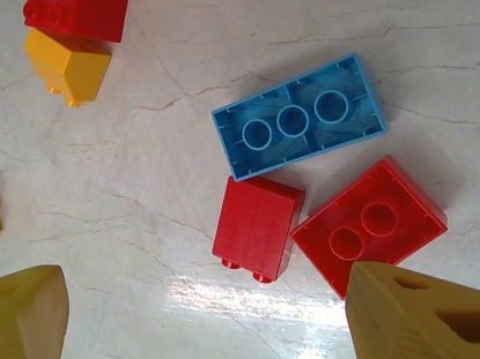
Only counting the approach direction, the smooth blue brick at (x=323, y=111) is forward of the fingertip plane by 9.2 cm.
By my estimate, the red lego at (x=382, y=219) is 16.9 cm from the camera.
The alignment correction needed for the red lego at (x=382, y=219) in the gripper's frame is 6.7 cm right and 3.7 cm down.
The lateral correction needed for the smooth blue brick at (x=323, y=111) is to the right.
